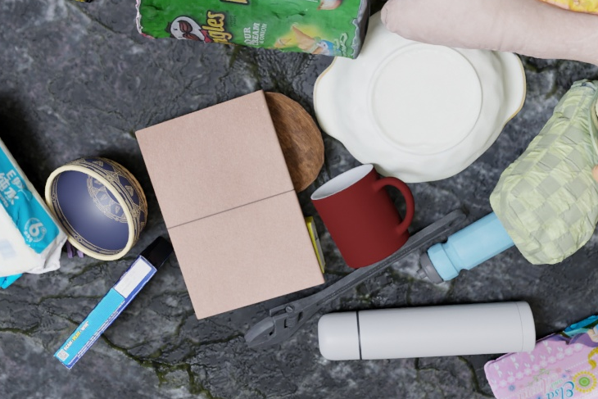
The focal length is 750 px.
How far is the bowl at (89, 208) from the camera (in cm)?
79.7
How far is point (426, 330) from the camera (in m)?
0.780
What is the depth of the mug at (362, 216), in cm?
76.7
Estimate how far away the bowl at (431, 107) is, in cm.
75.8
